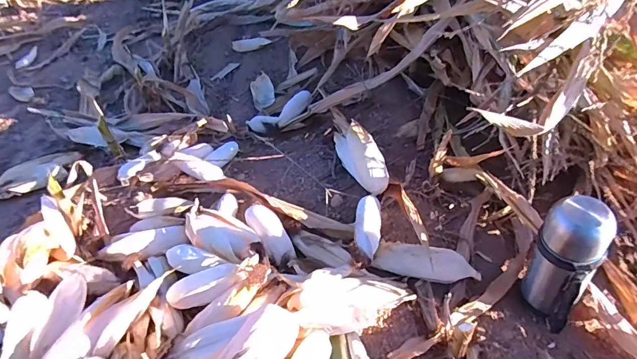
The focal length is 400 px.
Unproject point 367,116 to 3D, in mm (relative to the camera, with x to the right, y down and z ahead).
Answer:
(149, -189, 1211)

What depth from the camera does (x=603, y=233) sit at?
594 millimetres

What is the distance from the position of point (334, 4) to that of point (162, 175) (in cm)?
71.2

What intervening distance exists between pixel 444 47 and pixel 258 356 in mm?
963

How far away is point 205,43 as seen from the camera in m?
1.824

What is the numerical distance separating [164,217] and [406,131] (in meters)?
0.690

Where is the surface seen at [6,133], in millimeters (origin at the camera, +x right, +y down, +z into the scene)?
(-1144, -168, 1471)

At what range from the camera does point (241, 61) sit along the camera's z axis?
1.721 m

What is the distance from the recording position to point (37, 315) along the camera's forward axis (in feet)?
2.568

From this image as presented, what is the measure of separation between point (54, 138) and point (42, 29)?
3.292ft

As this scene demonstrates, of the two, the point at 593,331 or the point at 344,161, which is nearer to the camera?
the point at 593,331

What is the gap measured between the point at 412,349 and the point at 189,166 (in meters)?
0.715

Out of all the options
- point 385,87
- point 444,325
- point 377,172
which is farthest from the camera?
point 385,87

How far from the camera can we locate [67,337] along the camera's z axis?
0.731m

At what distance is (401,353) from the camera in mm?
725

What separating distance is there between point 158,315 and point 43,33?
1.901m

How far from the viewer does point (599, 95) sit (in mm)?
906

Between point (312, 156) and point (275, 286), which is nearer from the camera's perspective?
point (275, 286)

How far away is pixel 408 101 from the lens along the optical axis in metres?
1.251

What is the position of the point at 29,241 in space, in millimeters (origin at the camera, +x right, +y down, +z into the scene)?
(-638, 136, 885)

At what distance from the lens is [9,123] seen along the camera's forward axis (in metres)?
1.508

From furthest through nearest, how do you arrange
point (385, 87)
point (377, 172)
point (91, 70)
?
1. point (91, 70)
2. point (385, 87)
3. point (377, 172)

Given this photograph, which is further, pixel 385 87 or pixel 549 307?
pixel 385 87
